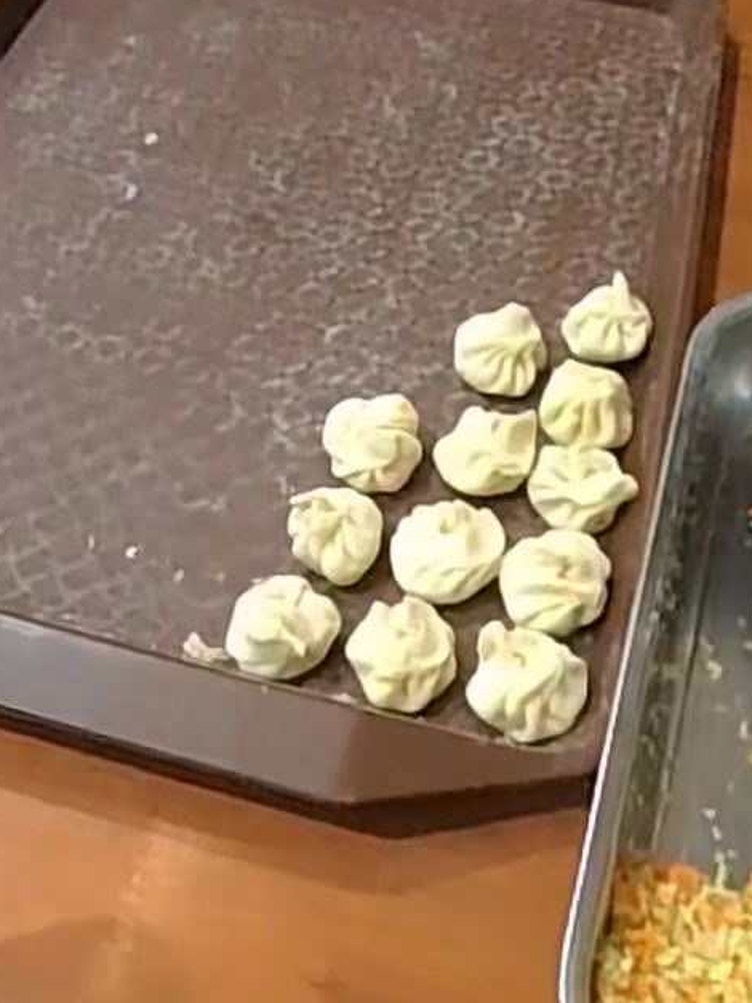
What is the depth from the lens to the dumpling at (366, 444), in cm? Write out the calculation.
Opposite edges: (321, 444), (422, 444)
True span parallel to the image plane ≈ 3.1 cm
Span in pixels = 422 − 321 = 101 px
Focal length ≈ 1160 px
Depth = focal length × true span / span in pixels = 1160 × 3.1 / 101 = 35.6 cm
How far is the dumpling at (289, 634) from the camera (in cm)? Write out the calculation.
Opposite edges: (226, 628), (341, 628)
True span parallel to the image plane ≈ 3.2 cm
Span in pixels = 341 − 226 = 115 px
Depth = focal length × true span / span in pixels = 1160 × 3.2 / 115 = 32.3 cm
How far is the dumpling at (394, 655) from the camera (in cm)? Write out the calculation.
Opposite edges: (407, 596), (407, 714)
True span parallel to the image plane ≈ 3.2 cm
Span in pixels = 714 − 596 = 118 px
Depth = focal length × true span / span in pixels = 1160 × 3.2 / 118 = 31.5 cm
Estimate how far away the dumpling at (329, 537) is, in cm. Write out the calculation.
Opposite edges: (337, 486), (337, 587)
True span parallel to the image plane ≈ 3.0 cm
Span in pixels = 587 − 486 = 101 px
Depth = focal length × true span / span in pixels = 1160 × 3.0 / 101 = 34.5 cm
